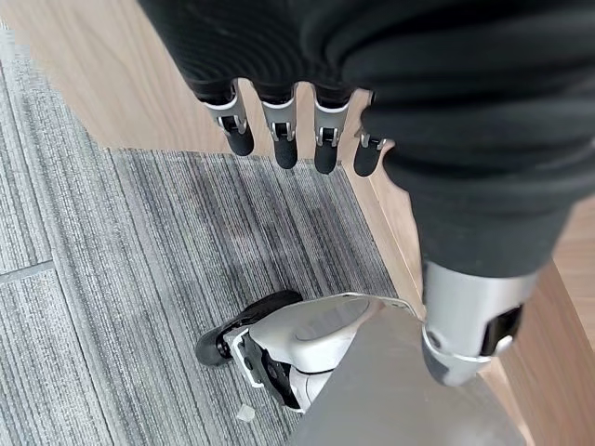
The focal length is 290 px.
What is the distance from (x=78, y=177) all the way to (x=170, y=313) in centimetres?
26.1

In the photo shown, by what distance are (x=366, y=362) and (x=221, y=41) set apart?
5.02 inches

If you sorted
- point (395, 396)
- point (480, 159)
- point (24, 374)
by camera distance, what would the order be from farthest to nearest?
point (24, 374) → point (395, 396) → point (480, 159)

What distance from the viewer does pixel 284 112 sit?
151 millimetres

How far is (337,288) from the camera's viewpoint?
0.540 metres

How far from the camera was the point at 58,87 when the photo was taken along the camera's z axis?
1.029 feet

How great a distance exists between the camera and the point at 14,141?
0.455 metres

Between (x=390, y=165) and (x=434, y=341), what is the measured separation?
2.07 inches

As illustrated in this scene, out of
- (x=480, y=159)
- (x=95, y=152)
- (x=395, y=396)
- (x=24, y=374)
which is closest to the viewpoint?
(x=480, y=159)

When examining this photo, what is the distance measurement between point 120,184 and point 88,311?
0.663ft

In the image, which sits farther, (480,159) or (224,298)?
(224,298)

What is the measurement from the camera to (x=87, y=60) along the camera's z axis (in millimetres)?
284

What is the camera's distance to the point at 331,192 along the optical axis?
58.0 cm

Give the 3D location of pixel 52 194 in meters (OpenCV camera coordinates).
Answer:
(-0.385, -0.066, 0.454)

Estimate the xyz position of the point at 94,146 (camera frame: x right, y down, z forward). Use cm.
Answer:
(-34.1, -15.0, 48.3)

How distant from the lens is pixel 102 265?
1.477ft

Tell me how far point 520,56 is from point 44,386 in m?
0.575

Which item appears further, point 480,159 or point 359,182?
point 359,182

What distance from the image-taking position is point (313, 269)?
53.5 centimetres

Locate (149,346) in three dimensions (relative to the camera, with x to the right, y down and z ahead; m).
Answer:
(-0.232, 0.163, 0.444)

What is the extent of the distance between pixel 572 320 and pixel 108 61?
836 millimetres

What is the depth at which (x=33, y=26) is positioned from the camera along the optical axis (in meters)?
0.243

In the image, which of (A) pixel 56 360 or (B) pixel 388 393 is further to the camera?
(A) pixel 56 360
